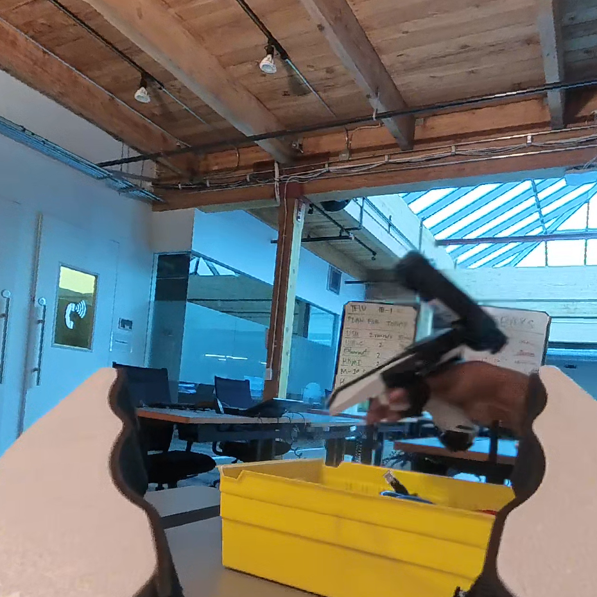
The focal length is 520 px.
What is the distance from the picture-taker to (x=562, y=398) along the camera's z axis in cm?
10.1

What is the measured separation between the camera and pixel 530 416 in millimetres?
109

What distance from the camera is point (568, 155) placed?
4224 mm

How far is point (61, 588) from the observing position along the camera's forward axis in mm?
65

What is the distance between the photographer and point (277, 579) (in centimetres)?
44.9

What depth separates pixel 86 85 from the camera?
5.07 meters

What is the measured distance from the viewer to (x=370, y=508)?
0.41m
